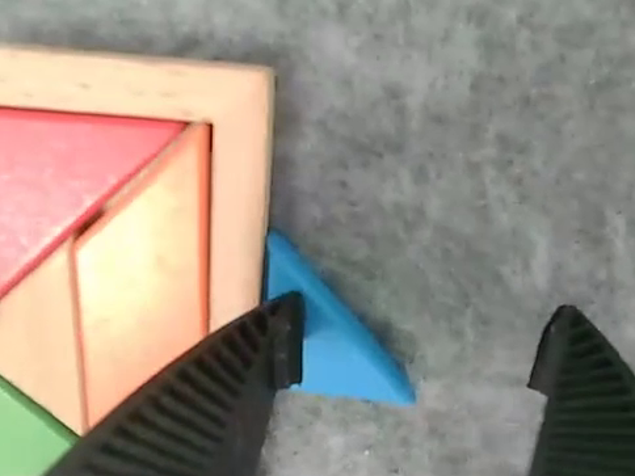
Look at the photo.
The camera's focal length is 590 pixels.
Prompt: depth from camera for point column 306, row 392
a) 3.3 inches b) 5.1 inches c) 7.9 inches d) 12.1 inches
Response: b) 5.1 inches

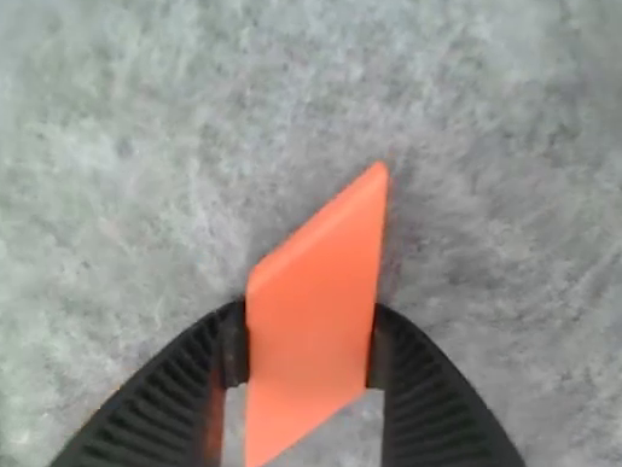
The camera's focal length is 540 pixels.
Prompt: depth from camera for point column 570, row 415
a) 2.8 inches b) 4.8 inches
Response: b) 4.8 inches

